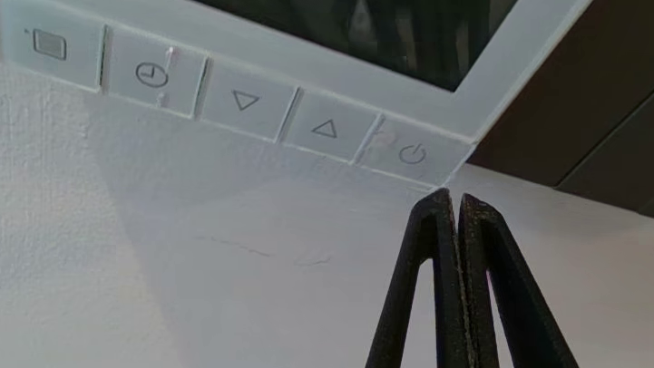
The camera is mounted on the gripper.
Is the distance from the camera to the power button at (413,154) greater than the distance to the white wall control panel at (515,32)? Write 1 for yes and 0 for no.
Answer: 1
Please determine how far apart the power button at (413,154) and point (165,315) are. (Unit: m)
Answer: 0.122m.
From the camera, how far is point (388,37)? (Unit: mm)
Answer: 100mm.
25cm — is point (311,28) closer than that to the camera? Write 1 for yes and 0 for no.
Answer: 1
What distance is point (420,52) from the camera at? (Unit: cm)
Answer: 10.1cm.
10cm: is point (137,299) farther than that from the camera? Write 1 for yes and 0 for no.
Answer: 1
